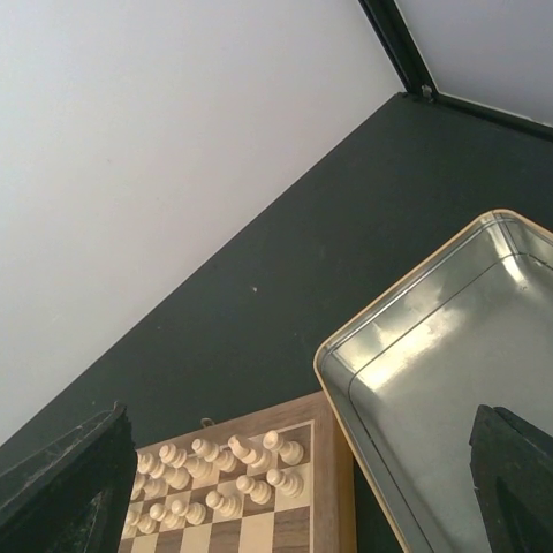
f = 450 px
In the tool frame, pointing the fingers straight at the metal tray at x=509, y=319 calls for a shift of 15.5 cm to the right and 9.9 cm down.
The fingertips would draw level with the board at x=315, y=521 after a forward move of 12.6 cm.
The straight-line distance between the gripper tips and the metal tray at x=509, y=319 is 28.2 cm.
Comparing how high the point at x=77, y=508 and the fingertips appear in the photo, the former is lower.
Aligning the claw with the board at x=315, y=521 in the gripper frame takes 1.2 cm to the right and 20.3 cm down.
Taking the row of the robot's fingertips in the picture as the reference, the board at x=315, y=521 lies below it.
